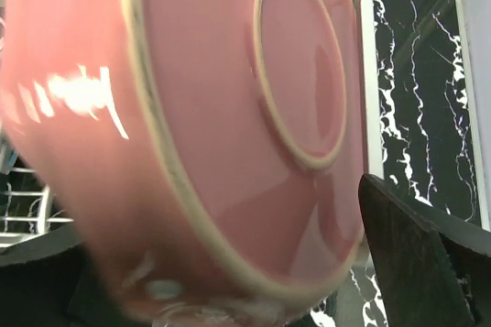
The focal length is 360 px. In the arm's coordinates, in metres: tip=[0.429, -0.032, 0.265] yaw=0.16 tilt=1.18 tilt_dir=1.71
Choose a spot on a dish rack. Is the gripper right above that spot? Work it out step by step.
Dish rack: pixel (16, 208)
Where the gripper would land: (267, 181)
Error right in the image ~ -0.234 m
Error up in the image ~ 0.011 m (measured parallel to the ground, though from here the point appears below the landing spot)
Image right, in the arm's axes = (cos(yaw), sin(yaw)) = (cos(0.16), sin(0.16)) = (0.987, 0.159)
Image up, in the arm's axes = (-sin(yaw), cos(yaw)) = (-0.159, 0.987)
Move = error right * image right + error up * image up = -0.234 * (0.987, 0.159) + 0.011 * (-0.159, 0.987) = (-0.233, -0.026) m
Goal = tip + move = (0.429, -0.032) + (-0.233, -0.026) = (0.196, -0.058) m
Length of the move = sqrt((-0.233)**2 + (-0.026)**2) = 0.234 m
Lined up (within 0.02 m)? 0.234 >= 0.02, so no
